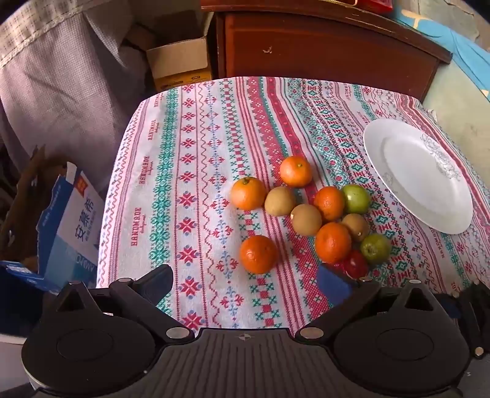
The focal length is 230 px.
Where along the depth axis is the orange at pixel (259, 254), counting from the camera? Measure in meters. 0.166 meters
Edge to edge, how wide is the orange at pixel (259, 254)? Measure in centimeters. 2.9 centimeters
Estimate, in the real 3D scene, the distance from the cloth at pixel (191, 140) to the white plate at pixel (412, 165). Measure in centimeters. 30.1 centimeters
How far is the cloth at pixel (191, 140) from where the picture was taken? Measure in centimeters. 26.8 centimeters
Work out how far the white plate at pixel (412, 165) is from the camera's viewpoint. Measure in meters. 0.252 meters
